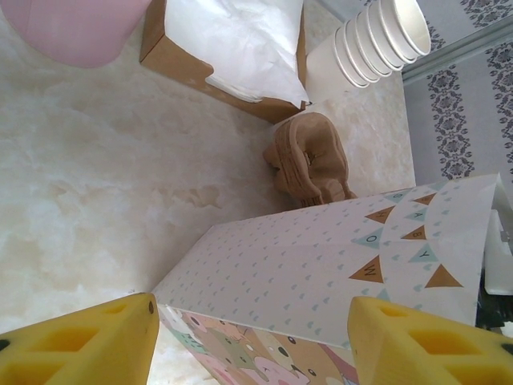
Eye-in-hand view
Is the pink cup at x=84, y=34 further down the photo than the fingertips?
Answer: No.
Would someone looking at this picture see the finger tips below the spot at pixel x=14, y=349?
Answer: No.
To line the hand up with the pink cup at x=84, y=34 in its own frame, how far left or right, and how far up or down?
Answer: Left 0.14 meters, then up 0.08 meters.
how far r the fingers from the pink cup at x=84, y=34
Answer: Approximately 0.27 meters.
